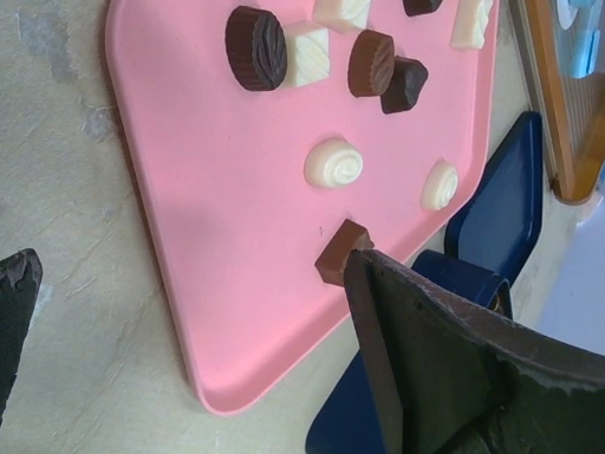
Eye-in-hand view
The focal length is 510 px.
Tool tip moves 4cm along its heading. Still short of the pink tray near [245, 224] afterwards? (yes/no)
Yes
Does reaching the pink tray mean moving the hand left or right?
right
